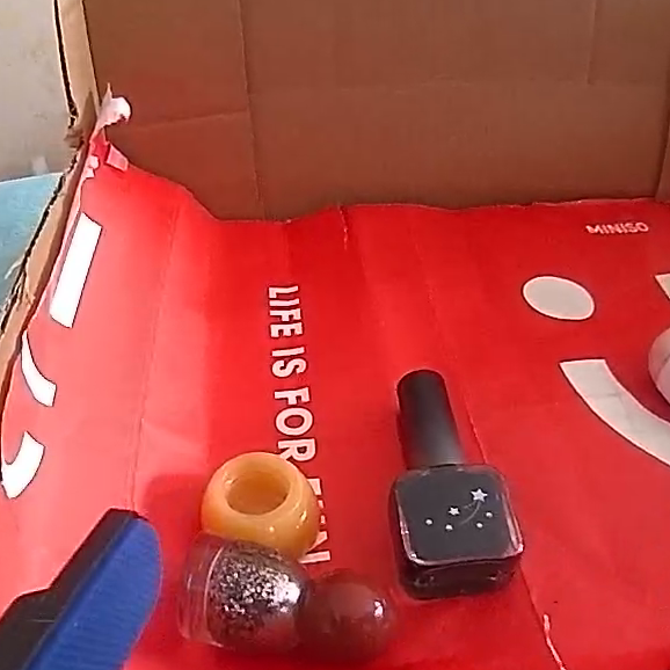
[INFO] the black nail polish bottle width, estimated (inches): 1.2
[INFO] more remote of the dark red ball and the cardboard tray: cardboard tray
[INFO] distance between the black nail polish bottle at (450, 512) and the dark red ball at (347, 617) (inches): 1.7
